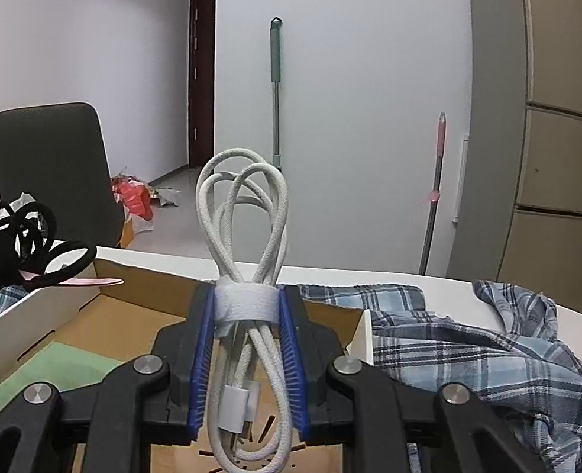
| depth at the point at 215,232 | 5.1 inches |
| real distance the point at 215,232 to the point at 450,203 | 52.4 inches |
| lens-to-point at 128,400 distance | 2.6 inches |
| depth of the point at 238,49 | 46.9 inches |
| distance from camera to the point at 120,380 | 2.8 inches |
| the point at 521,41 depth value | 26.7 inches |
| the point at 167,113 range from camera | 135.7 inches |
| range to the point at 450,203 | 50.9 inches |
